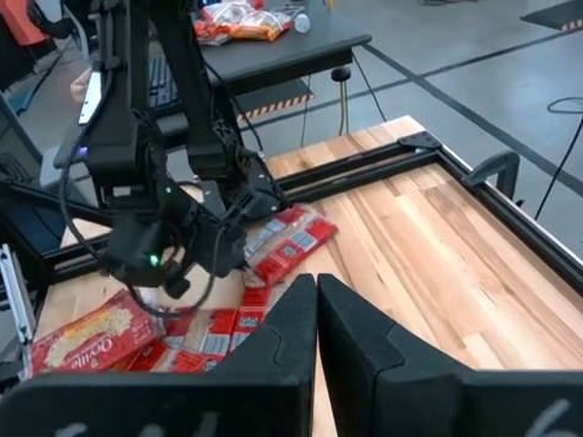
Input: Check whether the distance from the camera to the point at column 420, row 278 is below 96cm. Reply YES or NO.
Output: YES
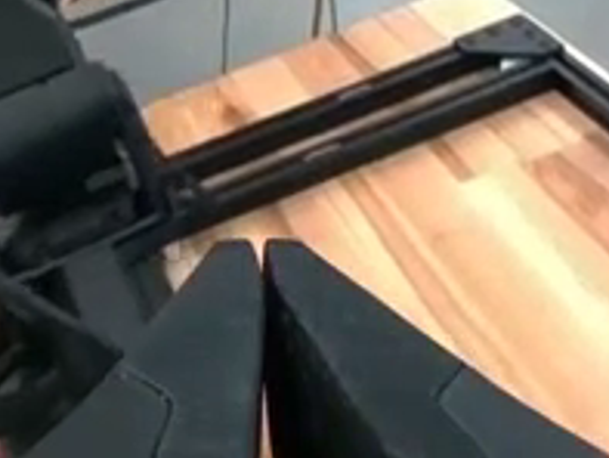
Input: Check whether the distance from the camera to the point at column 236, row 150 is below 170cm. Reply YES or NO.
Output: YES
